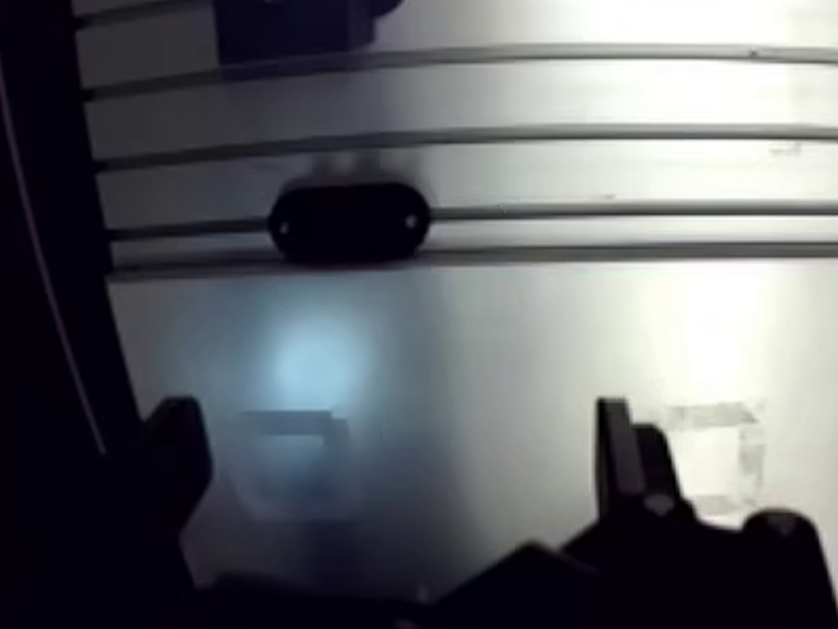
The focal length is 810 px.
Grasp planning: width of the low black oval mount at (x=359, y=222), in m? Around 0.048 m, I'd say.
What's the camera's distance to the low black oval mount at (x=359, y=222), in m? Around 0.495 m.
